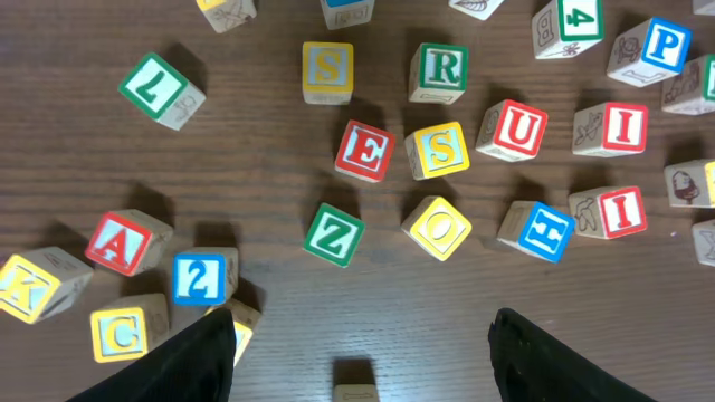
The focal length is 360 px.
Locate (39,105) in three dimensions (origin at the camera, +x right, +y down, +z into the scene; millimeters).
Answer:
(-206, -62, 231)

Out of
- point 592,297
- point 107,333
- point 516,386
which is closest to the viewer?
point 516,386

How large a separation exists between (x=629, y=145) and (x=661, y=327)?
145 mm

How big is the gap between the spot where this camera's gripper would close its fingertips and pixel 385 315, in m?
0.164

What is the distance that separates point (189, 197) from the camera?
239 millimetres

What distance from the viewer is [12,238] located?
0.230 m

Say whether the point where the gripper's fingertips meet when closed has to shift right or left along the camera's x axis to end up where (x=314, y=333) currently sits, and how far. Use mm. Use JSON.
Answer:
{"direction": "left", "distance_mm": 30}

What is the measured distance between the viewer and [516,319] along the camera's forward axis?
0.276ft

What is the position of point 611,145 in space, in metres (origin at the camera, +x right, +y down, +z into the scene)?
(0.162, -0.036, 0.231)

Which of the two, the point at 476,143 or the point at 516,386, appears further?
the point at 476,143

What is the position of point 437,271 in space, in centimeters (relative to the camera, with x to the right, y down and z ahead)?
(5.4, 4.9, 25.4)

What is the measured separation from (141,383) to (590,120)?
0.278 meters

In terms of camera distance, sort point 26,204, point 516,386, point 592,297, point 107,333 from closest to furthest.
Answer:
1. point 516,386
2. point 107,333
3. point 26,204
4. point 592,297

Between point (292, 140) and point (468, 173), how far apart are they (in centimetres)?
12.4

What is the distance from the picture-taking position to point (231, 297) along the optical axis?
0.241 m

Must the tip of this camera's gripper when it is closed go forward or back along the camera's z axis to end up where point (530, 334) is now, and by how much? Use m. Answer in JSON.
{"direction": "back", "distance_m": 0.018}

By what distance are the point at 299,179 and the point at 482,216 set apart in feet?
0.425

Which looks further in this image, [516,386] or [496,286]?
[496,286]

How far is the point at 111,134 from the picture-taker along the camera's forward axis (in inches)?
9.23

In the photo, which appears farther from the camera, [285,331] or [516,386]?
[285,331]

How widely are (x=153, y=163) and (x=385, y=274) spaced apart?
171mm

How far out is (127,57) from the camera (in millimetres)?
235

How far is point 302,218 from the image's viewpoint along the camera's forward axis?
24.5cm

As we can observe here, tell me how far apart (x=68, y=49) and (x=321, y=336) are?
25.0cm

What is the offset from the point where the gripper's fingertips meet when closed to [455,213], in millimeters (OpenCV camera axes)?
(59, -26, 128)

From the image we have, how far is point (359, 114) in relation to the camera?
0.248 metres

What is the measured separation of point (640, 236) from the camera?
26.6 centimetres
